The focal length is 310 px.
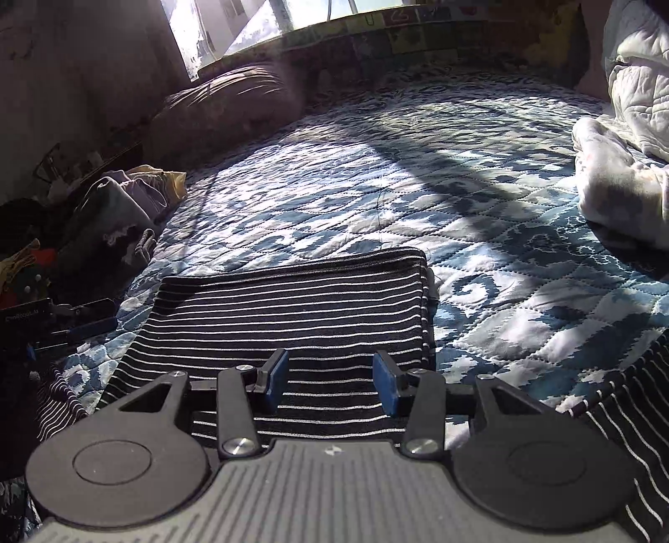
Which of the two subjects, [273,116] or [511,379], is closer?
[511,379]

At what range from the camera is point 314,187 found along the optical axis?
491 millimetres

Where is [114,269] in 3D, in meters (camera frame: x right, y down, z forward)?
(-0.389, -0.023, 0.465)

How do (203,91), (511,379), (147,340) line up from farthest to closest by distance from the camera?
1. (203,91)
2. (147,340)
3. (511,379)

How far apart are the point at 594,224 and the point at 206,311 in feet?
1.448

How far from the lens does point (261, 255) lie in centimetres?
37.7

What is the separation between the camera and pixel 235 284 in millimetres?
333

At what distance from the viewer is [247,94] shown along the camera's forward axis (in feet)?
3.320

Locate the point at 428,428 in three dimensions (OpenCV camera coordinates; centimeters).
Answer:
(2.2, 3.3, 6.3)

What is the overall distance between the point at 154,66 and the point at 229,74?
2.626ft

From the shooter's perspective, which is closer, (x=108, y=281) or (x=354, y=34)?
(x=108, y=281)

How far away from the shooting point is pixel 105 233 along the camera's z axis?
0.452 metres

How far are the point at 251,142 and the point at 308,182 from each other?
679mm

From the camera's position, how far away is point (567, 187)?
0.309 metres

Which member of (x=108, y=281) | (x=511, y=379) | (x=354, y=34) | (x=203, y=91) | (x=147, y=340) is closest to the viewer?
(x=511, y=379)

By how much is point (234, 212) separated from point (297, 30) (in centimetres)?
132.0

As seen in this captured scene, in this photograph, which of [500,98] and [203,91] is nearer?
[500,98]

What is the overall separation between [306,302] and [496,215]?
0.228 m

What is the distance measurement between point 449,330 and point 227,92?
121.0 cm

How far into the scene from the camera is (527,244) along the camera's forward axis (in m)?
0.260

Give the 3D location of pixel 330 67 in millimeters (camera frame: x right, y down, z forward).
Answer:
(1, -1110, 1337)

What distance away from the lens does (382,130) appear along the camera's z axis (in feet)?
2.222

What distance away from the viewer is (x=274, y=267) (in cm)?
34.9
